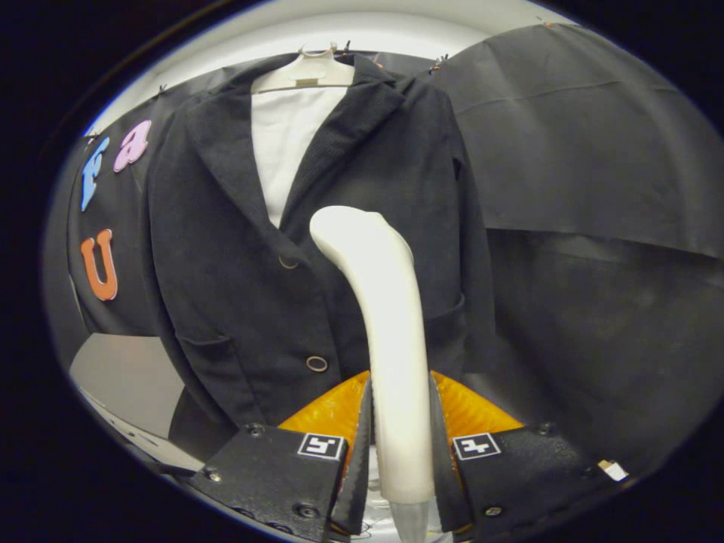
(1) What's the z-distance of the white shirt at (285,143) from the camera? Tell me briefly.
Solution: Around 0.213 metres.
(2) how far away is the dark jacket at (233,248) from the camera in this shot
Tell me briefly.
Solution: Maybe 0.209 metres.
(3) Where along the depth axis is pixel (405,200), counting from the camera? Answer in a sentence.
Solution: The depth is 0.242 metres.
